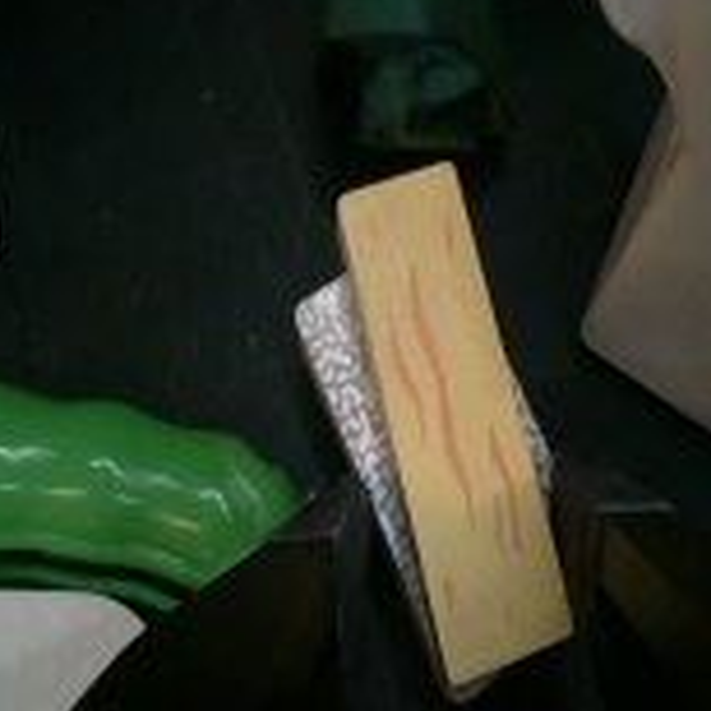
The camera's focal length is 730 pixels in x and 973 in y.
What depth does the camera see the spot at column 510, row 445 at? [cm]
Somewhere near 13 cm.
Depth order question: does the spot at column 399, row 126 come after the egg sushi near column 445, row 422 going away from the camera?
yes
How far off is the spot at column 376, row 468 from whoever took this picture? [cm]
Its depth is about 14 cm.
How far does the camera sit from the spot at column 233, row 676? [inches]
That's 3 in.
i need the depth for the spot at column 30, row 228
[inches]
Looks like 7 in.
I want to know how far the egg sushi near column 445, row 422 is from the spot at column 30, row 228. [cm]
Looks like 11 cm.
